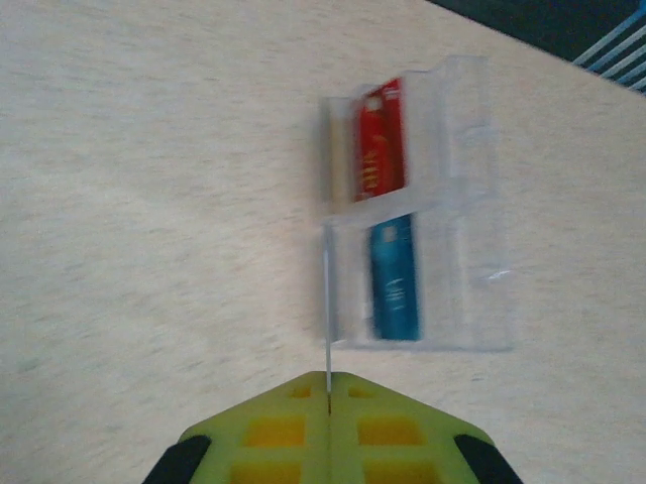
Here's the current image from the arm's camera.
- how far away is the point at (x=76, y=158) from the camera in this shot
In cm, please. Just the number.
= 29.8
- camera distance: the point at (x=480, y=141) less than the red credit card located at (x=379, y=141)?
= Nope
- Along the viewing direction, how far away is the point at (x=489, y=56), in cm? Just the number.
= 39.7
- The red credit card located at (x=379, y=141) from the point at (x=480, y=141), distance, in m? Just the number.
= 0.141
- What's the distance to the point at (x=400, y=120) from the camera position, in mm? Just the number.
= 275
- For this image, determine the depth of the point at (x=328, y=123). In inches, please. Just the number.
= 13.5
